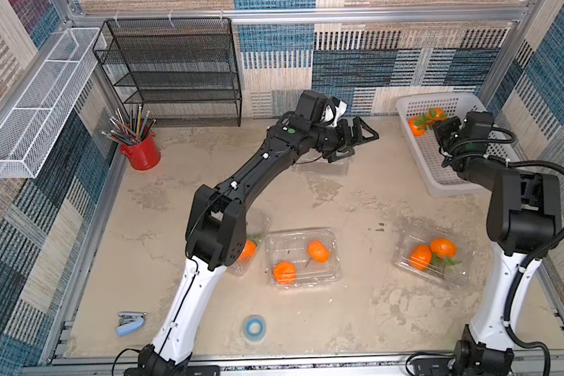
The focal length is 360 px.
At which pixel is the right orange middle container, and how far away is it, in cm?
(316, 248), 88.8 cm
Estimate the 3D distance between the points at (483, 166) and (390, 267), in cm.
33.4
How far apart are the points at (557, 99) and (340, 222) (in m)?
0.613
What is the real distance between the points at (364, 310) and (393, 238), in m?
0.200
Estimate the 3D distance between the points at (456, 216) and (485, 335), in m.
0.402
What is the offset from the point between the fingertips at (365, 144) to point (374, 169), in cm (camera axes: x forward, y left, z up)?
15.4, -6.0, -6.7
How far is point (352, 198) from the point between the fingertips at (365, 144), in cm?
19.5
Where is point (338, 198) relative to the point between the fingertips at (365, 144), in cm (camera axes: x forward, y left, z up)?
12.4, 5.1, -14.9
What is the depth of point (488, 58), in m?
1.100
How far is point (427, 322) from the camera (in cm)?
82.9
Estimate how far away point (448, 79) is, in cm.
116.2
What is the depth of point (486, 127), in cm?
83.3
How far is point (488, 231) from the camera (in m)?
0.641
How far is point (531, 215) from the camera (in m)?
0.595
